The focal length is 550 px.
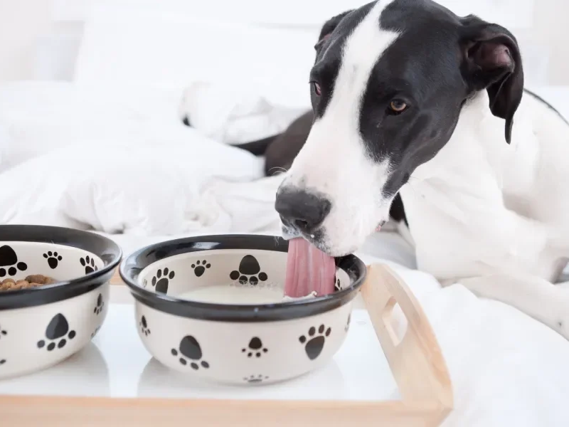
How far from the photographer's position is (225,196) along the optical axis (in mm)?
1544

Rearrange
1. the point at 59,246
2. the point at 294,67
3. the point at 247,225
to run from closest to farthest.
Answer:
the point at 59,246 < the point at 247,225 < the point at 294,67

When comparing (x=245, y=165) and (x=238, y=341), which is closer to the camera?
(x=238, y=341)

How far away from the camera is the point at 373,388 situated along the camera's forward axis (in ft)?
1.88

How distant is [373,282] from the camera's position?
2.81 ft

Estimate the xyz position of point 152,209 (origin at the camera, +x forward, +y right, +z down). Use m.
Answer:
(1.28, -0.30, -0.01)

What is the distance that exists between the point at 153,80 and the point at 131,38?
0.24 metres

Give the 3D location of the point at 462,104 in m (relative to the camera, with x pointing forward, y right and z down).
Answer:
(0.91, 0.30, -0.18)

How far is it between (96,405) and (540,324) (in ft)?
2.25

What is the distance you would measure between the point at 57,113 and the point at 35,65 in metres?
1.45

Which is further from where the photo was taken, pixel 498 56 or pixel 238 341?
pixel 498 56

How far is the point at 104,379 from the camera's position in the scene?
0.58m

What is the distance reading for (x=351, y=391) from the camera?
566 millimetres

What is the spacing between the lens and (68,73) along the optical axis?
10.2 feet

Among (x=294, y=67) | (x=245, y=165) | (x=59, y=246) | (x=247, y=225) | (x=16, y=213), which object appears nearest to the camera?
(x=59, y=246)

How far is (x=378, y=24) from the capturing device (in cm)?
82

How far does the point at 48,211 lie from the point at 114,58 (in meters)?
1.66

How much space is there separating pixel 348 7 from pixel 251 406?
9.10 feet

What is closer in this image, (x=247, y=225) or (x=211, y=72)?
(x=247, y=225)

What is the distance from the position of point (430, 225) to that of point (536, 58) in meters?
2.17

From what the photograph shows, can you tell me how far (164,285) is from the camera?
2.30ft

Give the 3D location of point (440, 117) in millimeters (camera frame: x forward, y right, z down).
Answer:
(850, 241, -149)

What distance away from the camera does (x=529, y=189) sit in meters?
1.12
